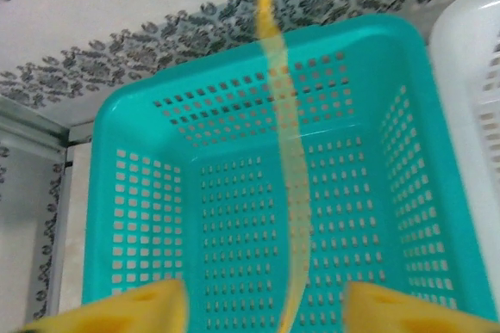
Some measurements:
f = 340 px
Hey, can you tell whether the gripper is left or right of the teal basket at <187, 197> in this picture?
right
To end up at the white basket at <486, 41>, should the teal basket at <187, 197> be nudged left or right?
right
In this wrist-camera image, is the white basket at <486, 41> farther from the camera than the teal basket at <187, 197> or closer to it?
closer
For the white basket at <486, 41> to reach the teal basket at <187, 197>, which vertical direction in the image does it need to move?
down
